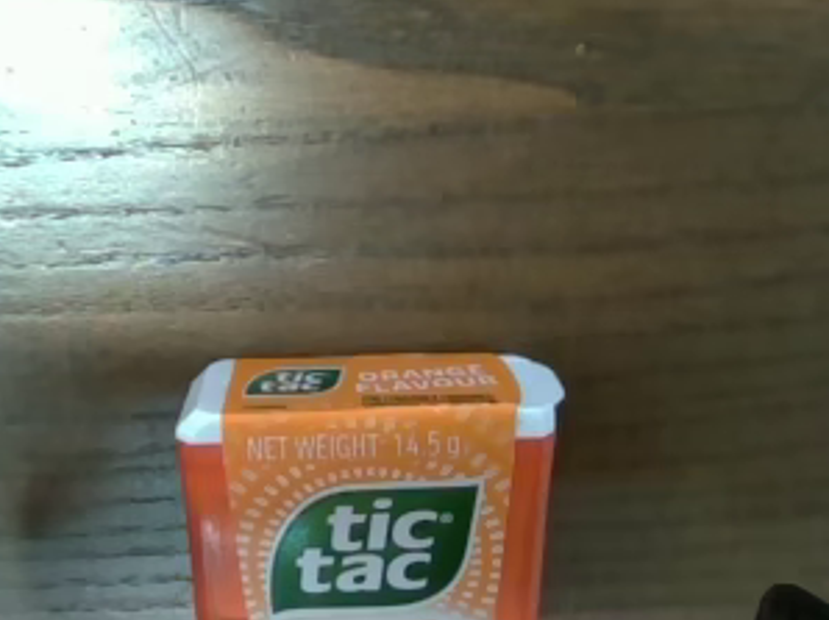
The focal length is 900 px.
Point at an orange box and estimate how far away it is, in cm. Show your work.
Location: (368, 457)
Edges: (196, 579), (538, 579)
Size in pixels = 538 - 196 = 342 px
Real size ≈ 3.4 cm
Depth = focal length · real size / size in pixels = 900 · 3.4 / 342 = 8.9 cm
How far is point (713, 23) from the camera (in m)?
0.09
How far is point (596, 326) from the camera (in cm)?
10.3
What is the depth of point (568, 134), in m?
0.10
